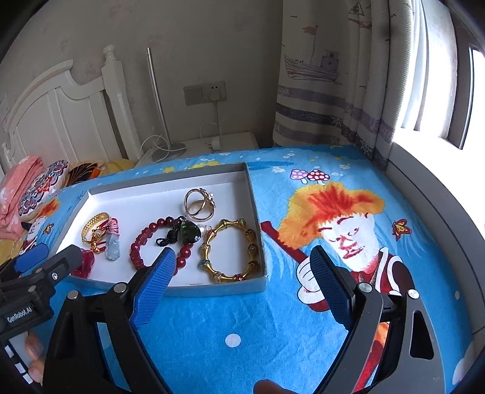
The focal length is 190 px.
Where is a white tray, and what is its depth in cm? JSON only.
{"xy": [138, 201], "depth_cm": 26.0}
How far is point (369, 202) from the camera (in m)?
0.224
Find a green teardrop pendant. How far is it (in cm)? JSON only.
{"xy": [189, 230], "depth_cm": 19.0}
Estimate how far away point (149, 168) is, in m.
0.328
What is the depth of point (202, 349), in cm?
11.4
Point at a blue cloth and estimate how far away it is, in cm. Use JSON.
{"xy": [216, 344], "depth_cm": 11.8}
